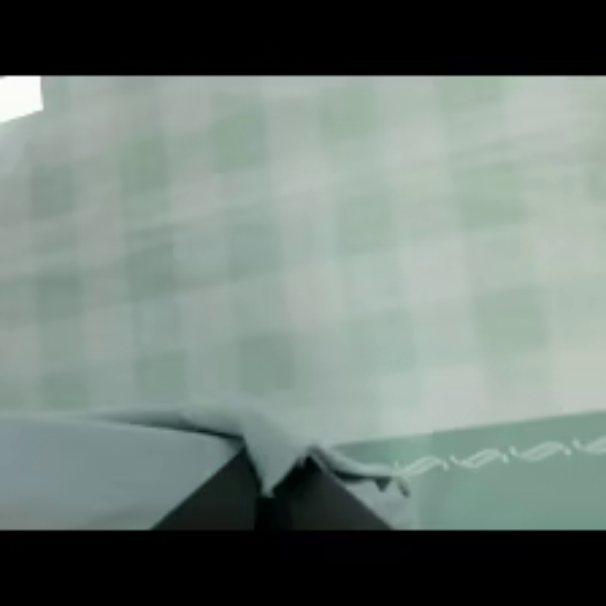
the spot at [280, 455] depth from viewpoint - 18.1 cm
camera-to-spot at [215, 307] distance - 44.3 cm
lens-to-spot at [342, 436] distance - 41.1 cm
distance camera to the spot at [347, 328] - 41.7 cm
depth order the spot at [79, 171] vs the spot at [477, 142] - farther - the spot at [79, 171]
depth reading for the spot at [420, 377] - 40.1 cm
